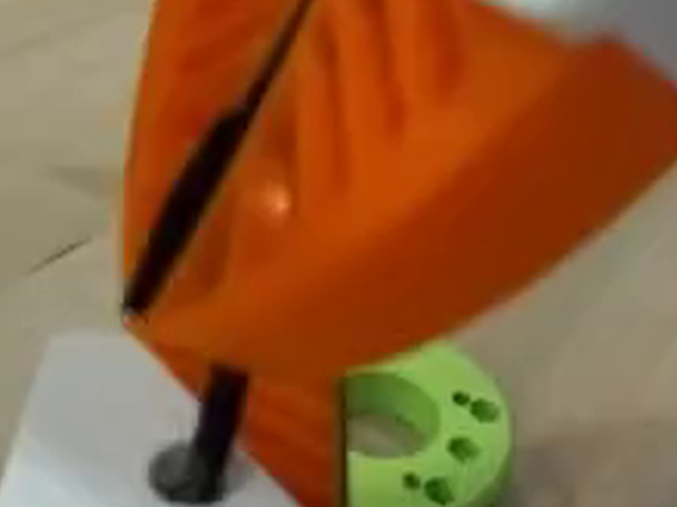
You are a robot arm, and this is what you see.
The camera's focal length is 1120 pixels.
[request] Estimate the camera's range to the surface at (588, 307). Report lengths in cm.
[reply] About 44.5 centimetres.
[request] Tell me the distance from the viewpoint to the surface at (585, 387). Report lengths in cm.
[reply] About 41.0 centimetres.
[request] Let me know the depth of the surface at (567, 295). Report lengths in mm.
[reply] About 451 millimetres.
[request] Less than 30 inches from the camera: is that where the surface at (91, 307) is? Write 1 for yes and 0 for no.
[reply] 1
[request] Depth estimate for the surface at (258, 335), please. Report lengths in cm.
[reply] About 12.1 centimetres.
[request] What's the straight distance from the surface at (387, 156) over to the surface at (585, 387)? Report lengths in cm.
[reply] About 31.4 centimetres.
